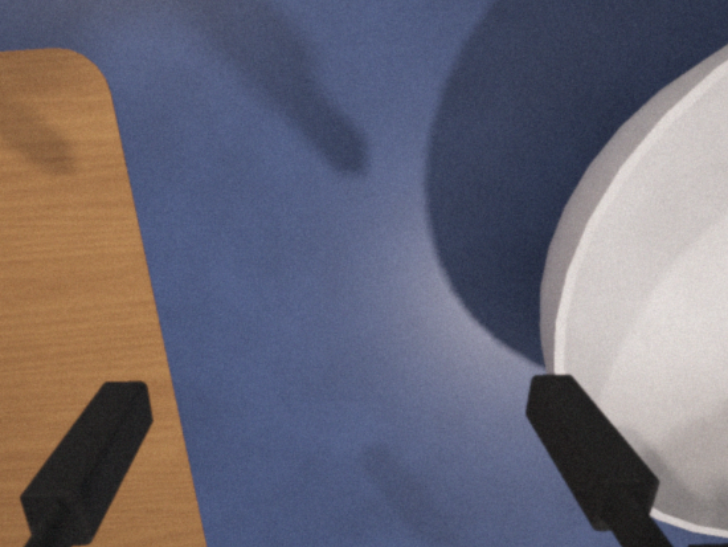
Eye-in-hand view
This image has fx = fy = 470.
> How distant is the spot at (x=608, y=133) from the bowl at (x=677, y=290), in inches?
3.1 in
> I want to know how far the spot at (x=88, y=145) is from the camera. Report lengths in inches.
7.0 in
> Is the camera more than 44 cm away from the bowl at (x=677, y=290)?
No
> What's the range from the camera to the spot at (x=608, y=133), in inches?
7.5 in
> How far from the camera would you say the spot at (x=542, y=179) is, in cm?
19.6 cm
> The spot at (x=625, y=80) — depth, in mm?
184 mm
